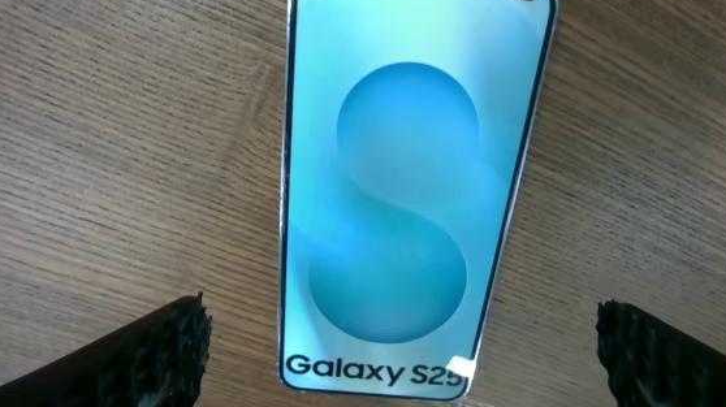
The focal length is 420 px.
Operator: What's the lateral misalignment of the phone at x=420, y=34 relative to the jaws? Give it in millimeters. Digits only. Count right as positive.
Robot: 3
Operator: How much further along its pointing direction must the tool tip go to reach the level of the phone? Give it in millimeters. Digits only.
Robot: 50
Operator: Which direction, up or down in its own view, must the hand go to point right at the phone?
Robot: up
